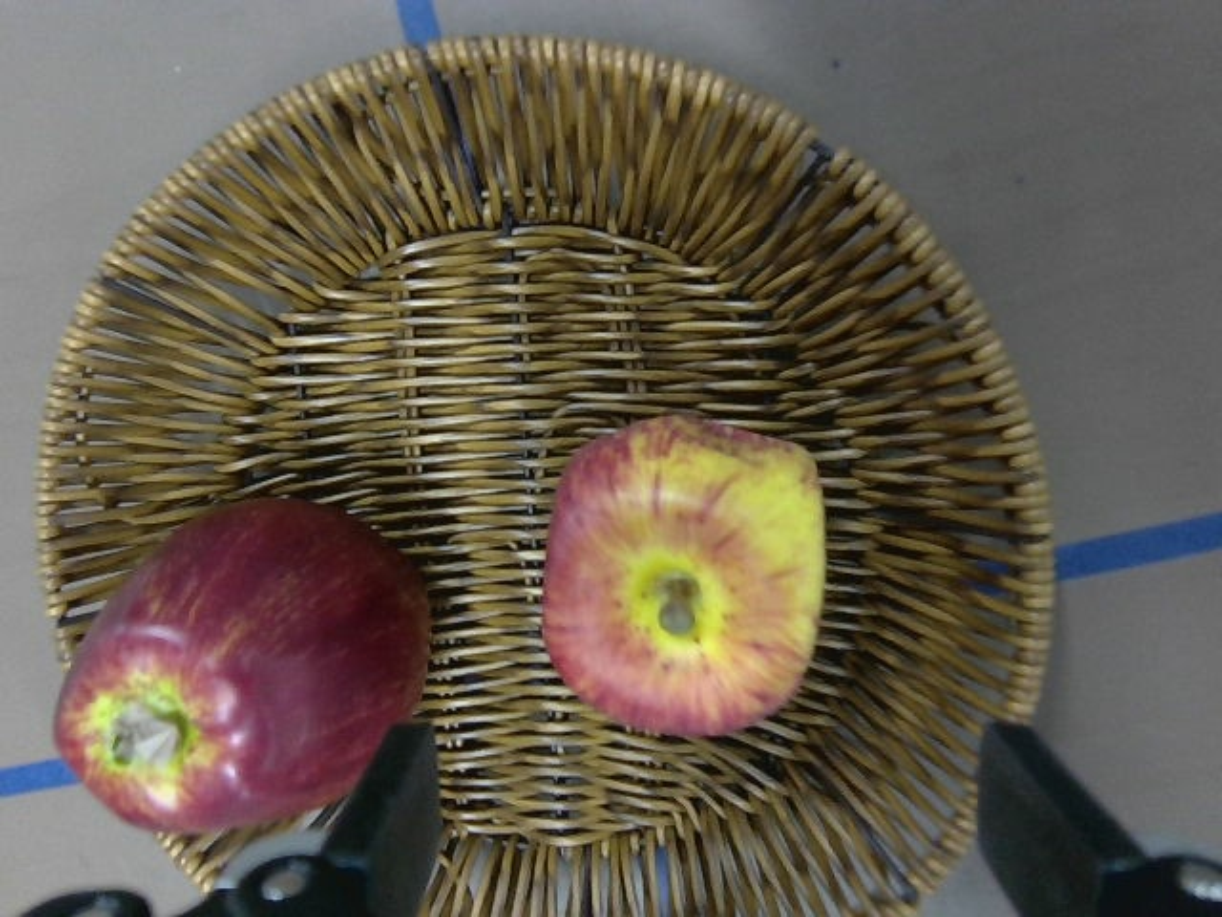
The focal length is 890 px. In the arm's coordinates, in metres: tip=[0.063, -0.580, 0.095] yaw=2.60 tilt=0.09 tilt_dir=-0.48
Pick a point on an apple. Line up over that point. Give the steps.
Apple: at (684, 562)
Where the gripper would land: (695, 629)
Error right in the image ≈ -0.002 m
Error up in the image ≈ 0.014 m
Image right, in the arm's axes = (cos(yaw), sin(yaw)) = (cos(2.60), sin(2.60)) = (-0.857, 0.516)
Image up, in the arm's axes = (-sin(yaw), cos(yaw)) = (-0.516, -0.857)
Move = error right · image right + error up · image up = -0.002 · (-0.857, 0.516) + 0.014 · (-0.516, -0.857) = (-0.006, -0.013) m
Goal = tip + move = (0.063, -0.580) + (-0.006, -0.013) = (0.057, -0.593) m
Distance to move = √((-0.006)² + (-0.013)²) = 0.014 m
Already lined up (within 0.02 m)? 0.014 < 0.02, so yes
